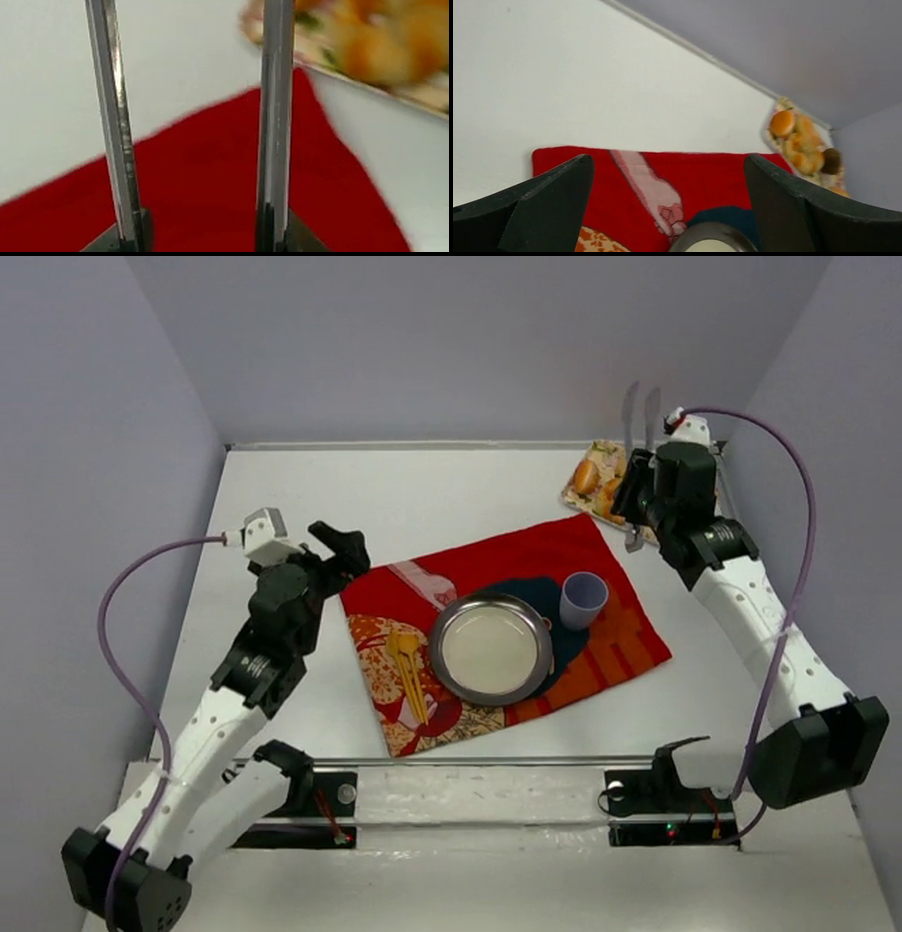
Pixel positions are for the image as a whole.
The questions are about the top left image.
Question: What is the Euclidean distance from the gripper fingertips to the twisted roll at <403, 23>?
A) 30.1 centimetres
B) 54.7 centimetres
C) 99.1 centimetres
Answer: A

